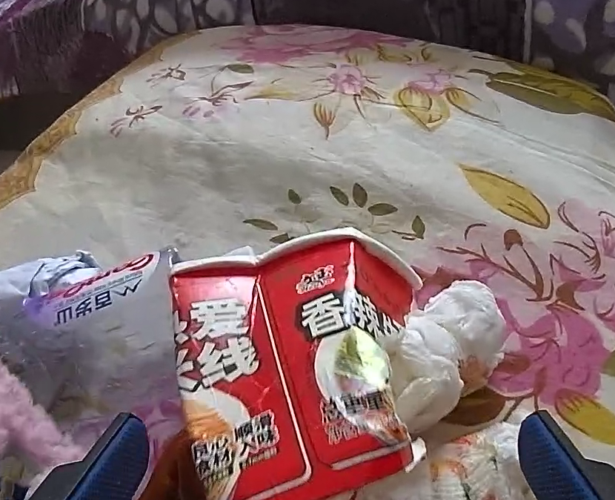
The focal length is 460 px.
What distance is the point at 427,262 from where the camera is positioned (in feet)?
0.642

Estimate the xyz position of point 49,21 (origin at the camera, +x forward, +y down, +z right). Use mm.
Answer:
(558, -359, -399)

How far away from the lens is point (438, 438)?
0.486 feet

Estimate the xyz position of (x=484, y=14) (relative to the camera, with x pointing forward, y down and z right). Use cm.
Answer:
(32.0, -19.7, 14.0)

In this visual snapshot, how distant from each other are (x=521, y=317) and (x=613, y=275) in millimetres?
51

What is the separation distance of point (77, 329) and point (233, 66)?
0.265 meters

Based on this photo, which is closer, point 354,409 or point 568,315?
point 354,409

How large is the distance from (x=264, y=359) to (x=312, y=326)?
0.015 meters

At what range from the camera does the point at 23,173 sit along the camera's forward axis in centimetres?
34.5

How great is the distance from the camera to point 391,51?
12.73 inches

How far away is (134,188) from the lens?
276mm

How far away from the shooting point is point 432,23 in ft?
1.133

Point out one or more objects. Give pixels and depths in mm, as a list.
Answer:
- crushed red noodle carton [293,372]: 107 mm

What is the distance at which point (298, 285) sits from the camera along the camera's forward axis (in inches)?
4.94

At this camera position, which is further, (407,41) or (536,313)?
(407,41)

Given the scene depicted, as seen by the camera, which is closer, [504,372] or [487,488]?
[487,488]

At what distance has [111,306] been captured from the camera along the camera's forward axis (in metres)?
0.147

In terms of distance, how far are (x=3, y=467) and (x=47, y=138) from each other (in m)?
0.345
